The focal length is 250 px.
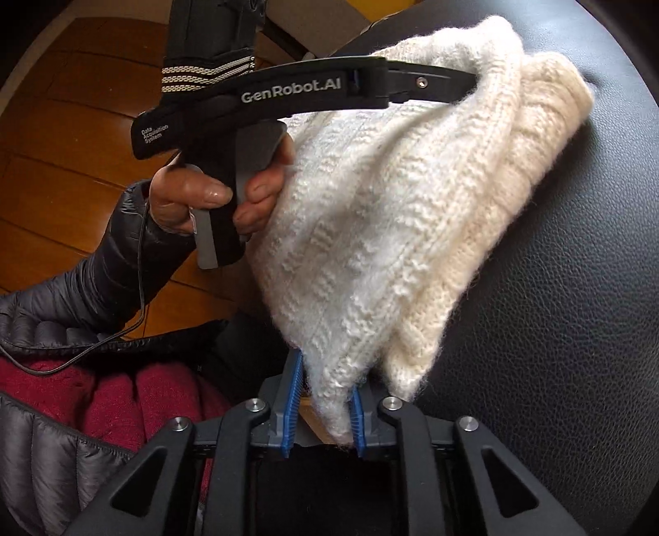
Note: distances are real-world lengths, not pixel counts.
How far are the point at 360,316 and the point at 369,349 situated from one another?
1.3 cm

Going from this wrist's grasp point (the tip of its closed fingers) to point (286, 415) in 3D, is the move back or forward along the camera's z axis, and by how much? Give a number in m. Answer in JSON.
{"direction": "back", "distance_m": 0.053}

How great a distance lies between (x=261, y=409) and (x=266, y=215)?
0.111m

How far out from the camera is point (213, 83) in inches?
2.41

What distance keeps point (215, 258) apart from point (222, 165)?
6.4 centimetres

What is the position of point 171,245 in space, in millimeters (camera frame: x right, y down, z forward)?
(-125, -35, 181)

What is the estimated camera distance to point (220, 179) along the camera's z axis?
12.3cm

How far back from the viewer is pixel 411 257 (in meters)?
0.084

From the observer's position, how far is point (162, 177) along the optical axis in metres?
0.114

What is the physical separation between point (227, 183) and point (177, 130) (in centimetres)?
5.2

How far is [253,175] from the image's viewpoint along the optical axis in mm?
127

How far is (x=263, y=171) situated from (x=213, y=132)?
0.167ft

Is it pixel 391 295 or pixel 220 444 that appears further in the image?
pixel 391 295

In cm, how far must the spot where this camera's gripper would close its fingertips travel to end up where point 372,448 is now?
6.6

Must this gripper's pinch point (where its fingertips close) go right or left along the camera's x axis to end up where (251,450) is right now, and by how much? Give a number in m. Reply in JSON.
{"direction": "left", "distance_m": 0.022}

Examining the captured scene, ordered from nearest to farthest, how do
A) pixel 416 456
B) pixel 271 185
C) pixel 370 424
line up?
pixel 416 456, pixel 370 424, pixel 271 185

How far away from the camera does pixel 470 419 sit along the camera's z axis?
0.213 ft

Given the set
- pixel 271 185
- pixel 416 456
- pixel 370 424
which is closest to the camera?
pixel 416 456

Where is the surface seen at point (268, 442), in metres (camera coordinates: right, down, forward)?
(-0.017, 0.046, 0.065)

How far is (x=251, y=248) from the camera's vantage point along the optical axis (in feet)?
0.553

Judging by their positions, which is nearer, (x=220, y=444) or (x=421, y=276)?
(x=220, y=444)

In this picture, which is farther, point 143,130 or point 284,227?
point 284,227

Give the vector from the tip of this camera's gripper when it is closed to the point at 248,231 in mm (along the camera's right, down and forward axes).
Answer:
(-47, -72, 21)

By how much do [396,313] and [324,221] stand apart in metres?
0.058

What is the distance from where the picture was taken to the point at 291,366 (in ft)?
0.337

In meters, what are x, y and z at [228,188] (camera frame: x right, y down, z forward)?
(-0.052, -0.054, 0.124)

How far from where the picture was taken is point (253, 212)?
0.140 meters
